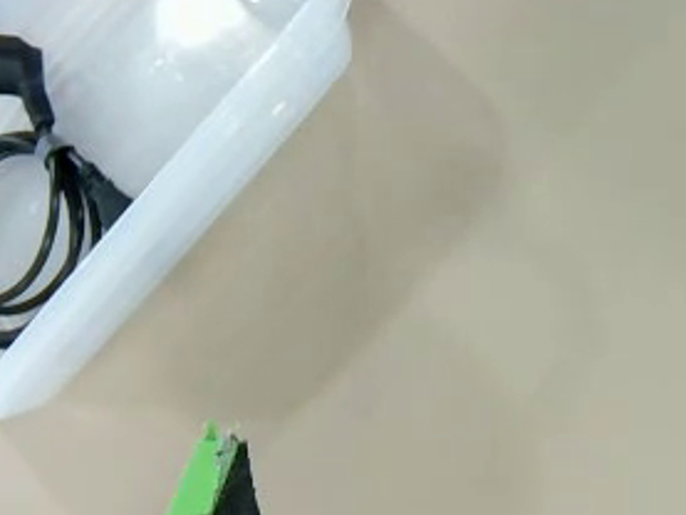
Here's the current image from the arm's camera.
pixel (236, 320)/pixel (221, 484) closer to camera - pixel (221, 484)
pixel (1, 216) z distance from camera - 53.3 centimetres
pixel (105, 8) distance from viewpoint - 52.6 centimetres
